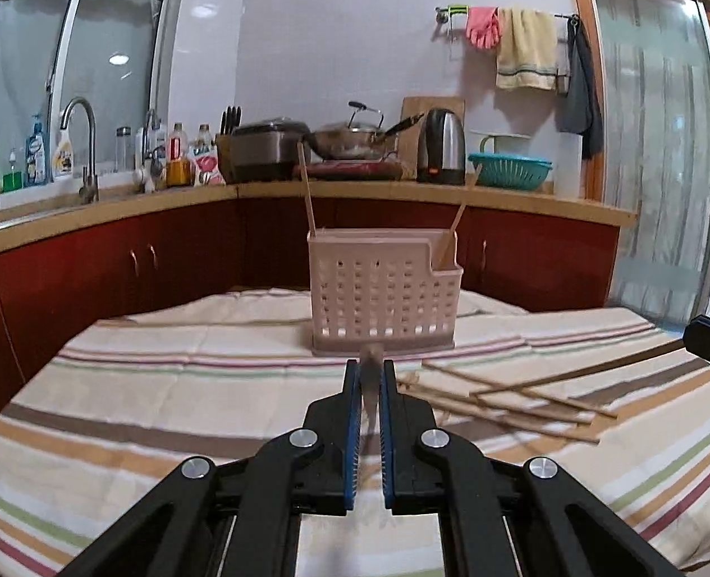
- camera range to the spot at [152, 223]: 76.4 cm
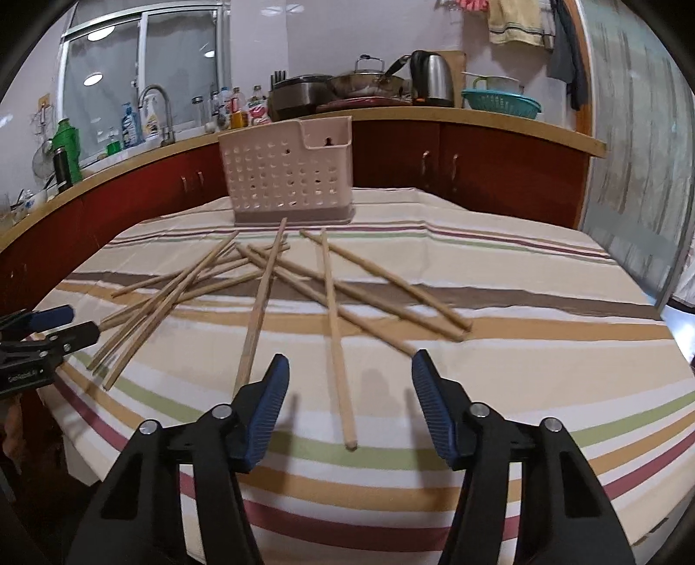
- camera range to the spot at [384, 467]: 10.5 cm
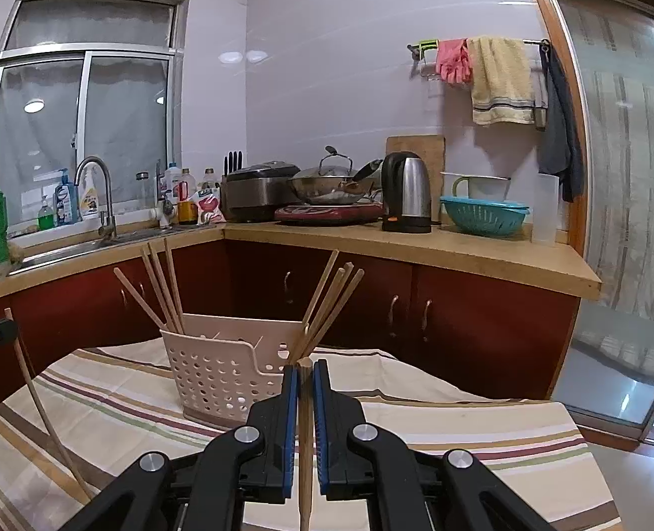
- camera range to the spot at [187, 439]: 32.9 cm
